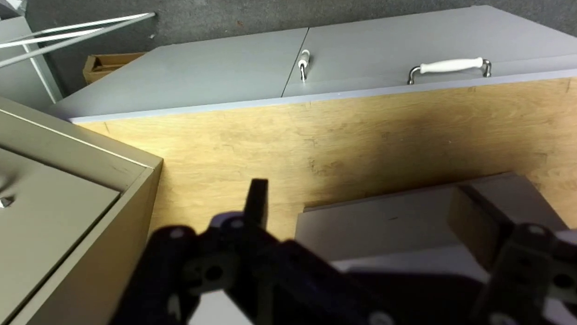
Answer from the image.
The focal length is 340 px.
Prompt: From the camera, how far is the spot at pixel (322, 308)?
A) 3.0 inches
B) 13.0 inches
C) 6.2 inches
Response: A

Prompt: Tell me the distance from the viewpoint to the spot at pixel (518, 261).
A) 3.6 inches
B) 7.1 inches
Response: A

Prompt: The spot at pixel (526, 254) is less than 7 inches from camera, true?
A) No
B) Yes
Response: B

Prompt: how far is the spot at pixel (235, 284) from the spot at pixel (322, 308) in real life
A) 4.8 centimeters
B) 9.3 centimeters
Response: A

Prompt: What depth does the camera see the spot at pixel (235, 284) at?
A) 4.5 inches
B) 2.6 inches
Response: A

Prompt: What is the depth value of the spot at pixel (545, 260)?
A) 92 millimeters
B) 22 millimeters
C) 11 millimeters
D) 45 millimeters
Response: A

